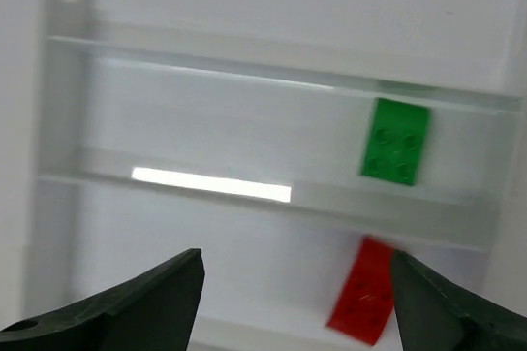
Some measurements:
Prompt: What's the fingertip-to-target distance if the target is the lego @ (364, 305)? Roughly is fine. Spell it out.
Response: eighty-nine millimetres

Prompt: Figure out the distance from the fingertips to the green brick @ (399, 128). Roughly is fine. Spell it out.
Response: one hundred four millimetres

